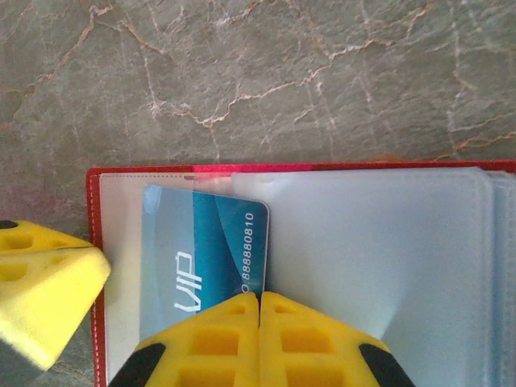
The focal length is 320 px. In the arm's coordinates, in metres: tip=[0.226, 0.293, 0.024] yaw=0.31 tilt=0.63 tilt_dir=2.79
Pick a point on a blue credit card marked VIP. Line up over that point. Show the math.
Blue credit card marked VIP: at (210, 234)
Going straight down, the gripper lands at: (268, 304)
Gap right in the image ≈ -0.020 m
Gap up in the image ≈ 0.021 m
Image right, in the arm's axes = (cos(yaw), sin(yaw)) = (cos(0.31), sin(0.31)) = (0.952, 0.305)
Image up, in the arm's axes = (-sin(yaw), cos(yaw)) = (-0.305, 0.952)
Move = gap right × image right + gap up × image up = -0.020 × (0.952, 0.305) + 0.021 × (-0.305, 0.952) = (-0.025, 0.014) m
Goal = tip + move = (0.226, 0.293) + (-0.025, 0.014) = (0.201, 0.307) m
Distance to move = √((-0.025)² + 0.014²) = 0.029 m
Lined up before moving (within 0.02 m)? 0.029 ≥ 0.02, so no
